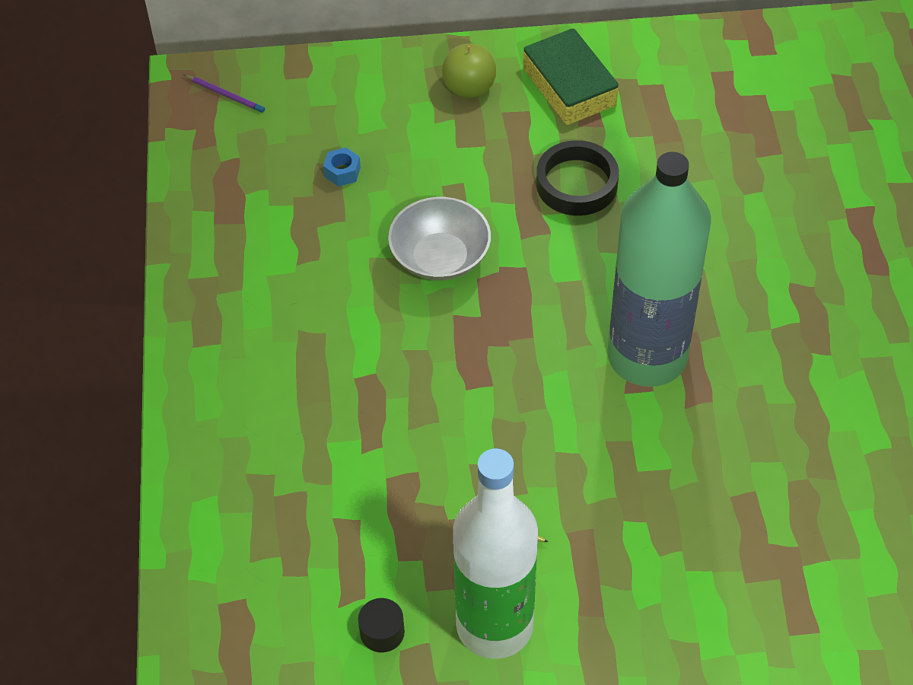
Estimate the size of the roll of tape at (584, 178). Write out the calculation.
Real size ≈ 9.4 cm
Edge pixels: (536, 178), (618, 178)
Size in the image = 618 - 536 = 82 px
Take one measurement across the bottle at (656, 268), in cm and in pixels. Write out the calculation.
Real size ≈ 8.5 cm
Edge pixels: (616, 262), (701, 276)
Size in the image = sqrt((701 - 616)^2 + (276 - 262)^2) = 86 px
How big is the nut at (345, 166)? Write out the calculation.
Real size ≈ 4.3 cm
Edge pixels: (323, 168), (360, 165)
Size in the image = sqrt((360 - 323)^2 + (168 - 165)^2) = 37 px
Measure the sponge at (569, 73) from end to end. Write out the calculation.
Real size ≈ 11.7 cm
Edge pixels: (543, 39), (598, 112)
Size in the image = sqrt((598 - 543)^2 + (112 - 39)^2) = 91 px
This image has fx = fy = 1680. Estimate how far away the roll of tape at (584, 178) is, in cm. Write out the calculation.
Distance from the camera = focal length * real size / size in the image = 1680 * 9.4 / 82 = 192.6 cm
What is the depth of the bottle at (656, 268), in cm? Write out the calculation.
Distance from the camera = focal length * real size / size in the image = 1680 * 8.5 / 86 = 166.0 cm
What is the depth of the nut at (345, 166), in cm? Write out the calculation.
Distance from the camera = focal length * real size / size in the image = 1680 * 4.3 / 37 = 195.2 cm
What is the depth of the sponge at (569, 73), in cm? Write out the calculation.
Distance from the camera = focal length * real size / size in the image = 1680 * 11.7 / 91 = 216.0 cm
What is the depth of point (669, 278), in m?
1.660
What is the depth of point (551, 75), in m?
2.033
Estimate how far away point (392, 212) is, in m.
1.962
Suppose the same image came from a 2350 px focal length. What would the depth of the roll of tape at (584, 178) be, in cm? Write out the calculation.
Distance from the camera = focal length * real size / size in the image = 2350 * 9.4 / 82 = 269.4 cm
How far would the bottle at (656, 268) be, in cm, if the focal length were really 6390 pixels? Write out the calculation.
Distance from the camera = focal length * real size / size in the image = 6390 * 8.5 / 86 = 631.6 cm
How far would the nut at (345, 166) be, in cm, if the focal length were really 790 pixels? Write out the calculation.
Distance from the camera = focal length * real size / size in the image = 790 * 4.3 / 37 = 91.8 cm
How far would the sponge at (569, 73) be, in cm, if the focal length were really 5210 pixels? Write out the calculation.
Distance from the camera = focal length * real size / size in the image = 5210 * 11.7 / 91 = 669.9 cm
